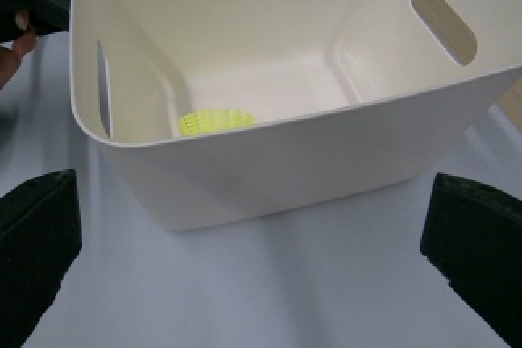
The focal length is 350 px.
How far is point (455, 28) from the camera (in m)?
0.368
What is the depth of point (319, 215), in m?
0.290
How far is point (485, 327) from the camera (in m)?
0.243
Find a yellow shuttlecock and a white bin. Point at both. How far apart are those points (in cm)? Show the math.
Yellow shuttlecock: at (215, 121), depth ~ 29.7 cm
White bin: at (294, 82), depth ~ 36.2 cm
Offset in the image plane ~ 9.4 cm
Depth offset = 36.2 - 29.7 = 6.5 cm
Total distance = sqrt(offset in the image plane**2 + depth offset**2) = sqrt(9.4**2 + 6.5**2) = 11.4 cm
